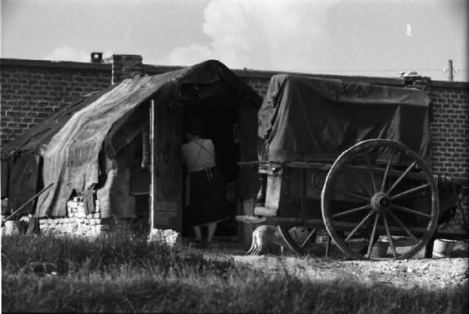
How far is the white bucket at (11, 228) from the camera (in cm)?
1733.6
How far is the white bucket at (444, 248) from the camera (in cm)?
1550.0
